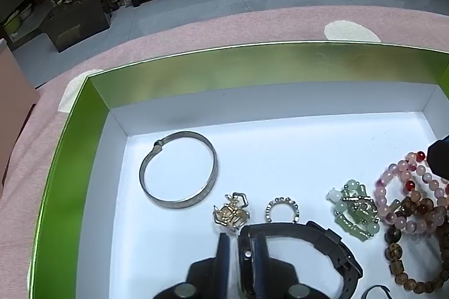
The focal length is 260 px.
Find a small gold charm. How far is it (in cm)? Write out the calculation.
Pixel: (231, 215)
Edges: (229, 195), (233, 229)
Size in the image = sqrt((233 - 229)^2 + (229 - 195)^2) = 34 px
Real size ≈ 2.1 cm
Distance from the camera = focal length * real size / size in the image = 260 * 2.1 / 34 = 16.1 cm
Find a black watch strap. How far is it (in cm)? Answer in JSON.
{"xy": [324, 241], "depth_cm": 14.6}
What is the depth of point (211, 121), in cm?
19.9
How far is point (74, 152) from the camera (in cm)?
13.4
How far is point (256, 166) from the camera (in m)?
0.18
